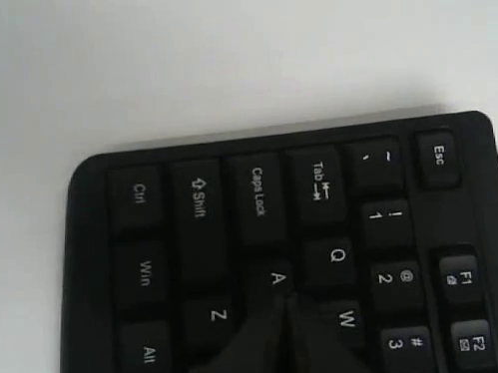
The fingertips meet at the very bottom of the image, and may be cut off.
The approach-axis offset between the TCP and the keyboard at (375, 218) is 39 mm.
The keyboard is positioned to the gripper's right.
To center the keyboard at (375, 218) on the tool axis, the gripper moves 28 mm right and 21 mm up.
